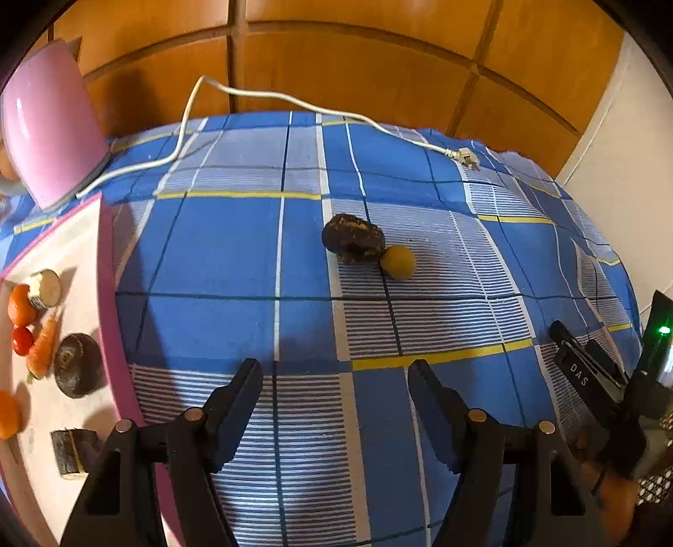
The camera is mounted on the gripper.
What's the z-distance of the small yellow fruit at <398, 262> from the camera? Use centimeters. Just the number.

17.7

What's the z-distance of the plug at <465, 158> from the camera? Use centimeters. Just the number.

29.9

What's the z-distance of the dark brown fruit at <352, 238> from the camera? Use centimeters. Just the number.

17.1

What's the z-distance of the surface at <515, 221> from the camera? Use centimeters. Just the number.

25.5

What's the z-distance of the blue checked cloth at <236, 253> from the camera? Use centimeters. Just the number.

18.1

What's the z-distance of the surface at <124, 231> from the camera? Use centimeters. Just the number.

17.3

